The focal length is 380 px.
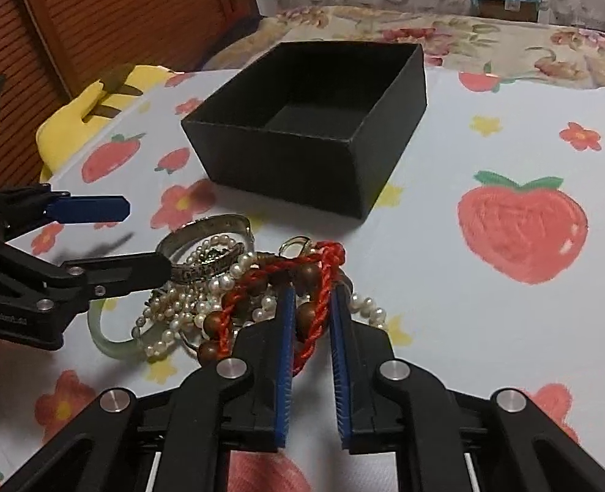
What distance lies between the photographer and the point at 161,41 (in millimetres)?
977

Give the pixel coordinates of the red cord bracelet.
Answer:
(325, 289)

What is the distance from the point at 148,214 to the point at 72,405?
154 mm

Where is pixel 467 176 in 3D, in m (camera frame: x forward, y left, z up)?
(0.219, -0.104, 0.042)

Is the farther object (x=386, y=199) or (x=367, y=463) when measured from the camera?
(x=386, y=199)

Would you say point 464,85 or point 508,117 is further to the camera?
point 464,85

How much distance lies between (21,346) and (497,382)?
30.1 cm

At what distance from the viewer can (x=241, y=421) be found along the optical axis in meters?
0.069

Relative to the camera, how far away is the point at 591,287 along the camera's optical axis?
0.489ft

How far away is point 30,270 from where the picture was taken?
4.98 inches

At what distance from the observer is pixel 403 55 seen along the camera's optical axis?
0.792 feet

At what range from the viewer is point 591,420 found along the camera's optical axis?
113 millimetres

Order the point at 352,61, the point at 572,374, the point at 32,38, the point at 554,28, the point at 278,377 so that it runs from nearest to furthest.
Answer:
the point at 278,377 < the point at 572,374 < the point at 352,61 < the point at 32,38 < the point at 554,28

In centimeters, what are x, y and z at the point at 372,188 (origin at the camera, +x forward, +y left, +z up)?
(21.4, -4.0, 3.3)

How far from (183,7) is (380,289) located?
1220mm

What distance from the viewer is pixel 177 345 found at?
7.60 inches

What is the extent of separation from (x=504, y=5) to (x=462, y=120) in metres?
1.671

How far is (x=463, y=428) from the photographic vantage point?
6.6cm
